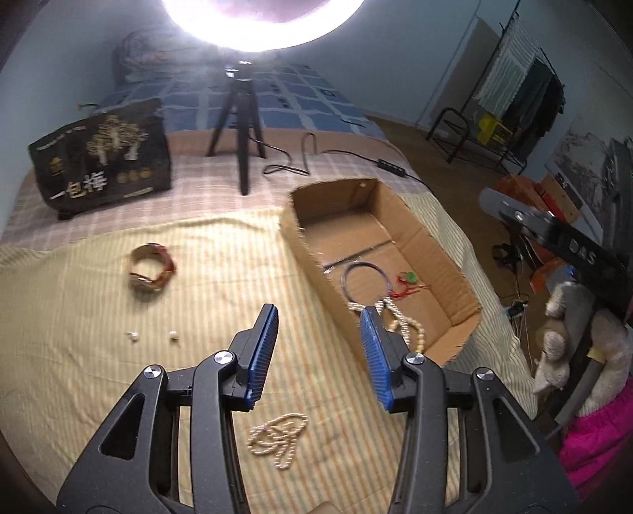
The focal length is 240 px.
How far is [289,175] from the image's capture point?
0.416 meters

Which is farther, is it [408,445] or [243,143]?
[243,143]

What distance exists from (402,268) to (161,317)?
32.4 cm

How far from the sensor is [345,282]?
306 millimetres

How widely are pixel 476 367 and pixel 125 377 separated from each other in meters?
0.447

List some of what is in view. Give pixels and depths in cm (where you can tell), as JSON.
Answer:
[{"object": "black printed bag", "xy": [103, 162]}, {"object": "brown wristband", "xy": [150, 269], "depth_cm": 24.4}, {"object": "cardboard box", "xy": [432, 244], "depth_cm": 31.9}, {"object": "loose bead necklace", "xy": [279, 437]}]

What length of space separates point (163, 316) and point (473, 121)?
2610 millimetres

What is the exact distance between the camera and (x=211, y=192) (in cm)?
34.4

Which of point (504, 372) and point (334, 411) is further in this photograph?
point (504, 372)

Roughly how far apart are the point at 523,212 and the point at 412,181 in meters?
0.441

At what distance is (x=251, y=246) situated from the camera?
30.3 centimetres

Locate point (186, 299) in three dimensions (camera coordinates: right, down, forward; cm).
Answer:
(-14.4, 5.6, 23.9)

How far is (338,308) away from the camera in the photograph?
23.9cm

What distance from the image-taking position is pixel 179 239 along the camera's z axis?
0.913 ft

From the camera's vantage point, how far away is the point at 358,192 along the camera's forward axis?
36.6 centimetres

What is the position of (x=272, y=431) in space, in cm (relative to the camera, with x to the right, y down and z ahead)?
(-4.2, 17.4, 18.3)

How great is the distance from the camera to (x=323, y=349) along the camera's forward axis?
0.250 meters
